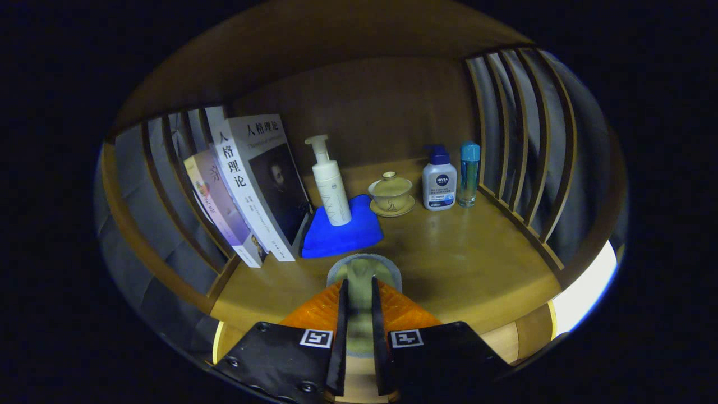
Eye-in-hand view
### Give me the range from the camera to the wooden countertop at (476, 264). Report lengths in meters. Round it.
0.21 m

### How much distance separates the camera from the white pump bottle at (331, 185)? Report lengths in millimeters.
298 mm

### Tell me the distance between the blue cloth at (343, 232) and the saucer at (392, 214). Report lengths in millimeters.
97 mm

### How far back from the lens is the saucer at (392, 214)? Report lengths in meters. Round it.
0.33 m

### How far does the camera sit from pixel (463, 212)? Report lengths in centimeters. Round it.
32 cm

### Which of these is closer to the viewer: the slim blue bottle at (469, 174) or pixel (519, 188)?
pixel (519, 188)

